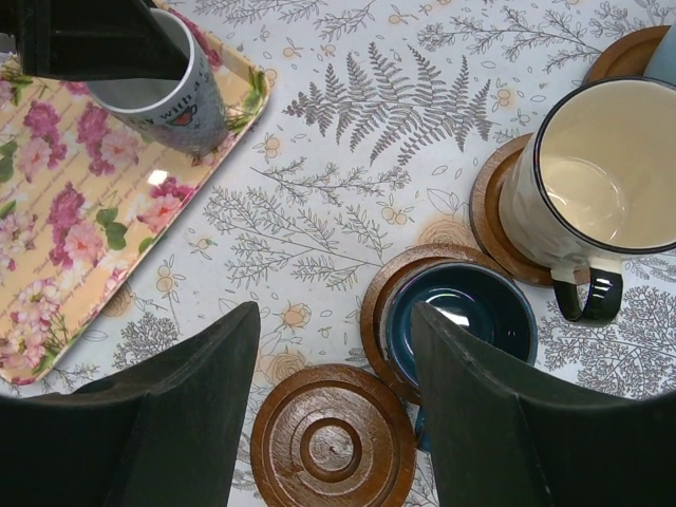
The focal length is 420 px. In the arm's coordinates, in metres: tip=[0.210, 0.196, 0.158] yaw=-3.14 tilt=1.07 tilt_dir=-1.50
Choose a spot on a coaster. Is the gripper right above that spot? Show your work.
Coaster: pixel (334, 440)
Going straight down, the gripper lands at: (363, 325)
Gap right in the picture ≈ -0.020 m
Gap up in the picture ≈ -0.076 m
Picture right, in the arm's axes = (cos(yaw), sin(yaw)) = (cos(-3.14), sin(-3.14)) = (-1.000, -0.002)
Picture up, in the arm's axes = (-sin(yaw), cos(yaw)) = (0.002, -1.000)
Move = gap right × picture right + gap up × picture up = -0.020 × (-1.000, -0.002) + (-0.076) × (0.002, -1.000) = (0.020, 0.076) m
Goal = tip + move = (0.210, 0.196) + (0.020, 0.076) = (0.230, 0.272) m
Distance to move = √(0.020² + 0.076²) = 0.079 m
Lined up (within 0.02 m)? 0.079 ≥ 0.02, so no
